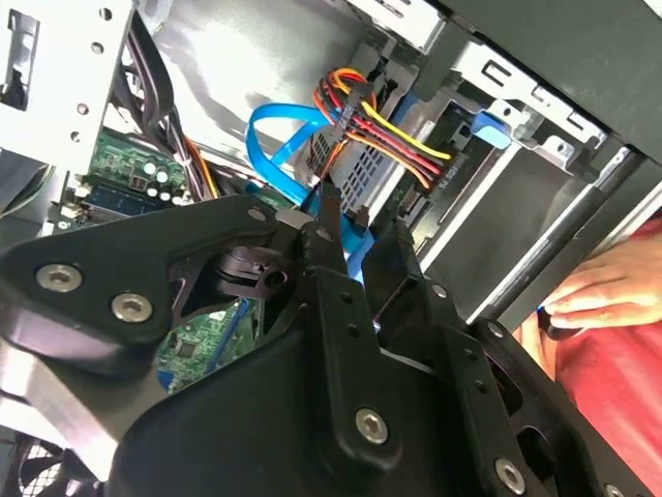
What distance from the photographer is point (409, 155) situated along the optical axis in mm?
173

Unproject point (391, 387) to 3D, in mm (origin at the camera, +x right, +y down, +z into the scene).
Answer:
(11, 26, 74)

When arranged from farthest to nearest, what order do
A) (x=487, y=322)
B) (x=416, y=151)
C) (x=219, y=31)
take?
(x=219, y=31), (x=416, y=151), (x=487, y=322)

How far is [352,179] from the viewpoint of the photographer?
0.230 m

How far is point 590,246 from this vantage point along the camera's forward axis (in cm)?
20.0

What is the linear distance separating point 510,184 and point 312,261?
0.192 m

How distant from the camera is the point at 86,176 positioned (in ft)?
0.949

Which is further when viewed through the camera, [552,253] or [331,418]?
[552,253]

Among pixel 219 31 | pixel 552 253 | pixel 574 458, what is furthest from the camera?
pixel 219 31

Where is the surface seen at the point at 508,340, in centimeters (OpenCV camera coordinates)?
(5.3, 2.8, 12.0)

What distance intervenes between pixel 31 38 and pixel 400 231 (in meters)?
0.131

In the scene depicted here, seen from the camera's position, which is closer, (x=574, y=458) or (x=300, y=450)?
(x=300, y=450)

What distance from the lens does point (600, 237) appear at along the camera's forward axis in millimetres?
198

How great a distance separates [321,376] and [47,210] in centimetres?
32.2

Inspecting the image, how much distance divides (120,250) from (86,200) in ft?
0.775

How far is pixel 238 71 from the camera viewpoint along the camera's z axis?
0.288m

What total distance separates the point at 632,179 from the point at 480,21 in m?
0.110

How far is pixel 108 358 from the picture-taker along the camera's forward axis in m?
0.066

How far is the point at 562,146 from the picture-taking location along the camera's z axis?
0.183 meters

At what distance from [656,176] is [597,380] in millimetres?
593

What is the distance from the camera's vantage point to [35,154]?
0.137 m

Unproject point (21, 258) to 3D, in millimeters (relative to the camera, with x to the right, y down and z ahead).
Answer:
(-52, 2, 68)

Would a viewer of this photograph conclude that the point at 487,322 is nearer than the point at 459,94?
Yes
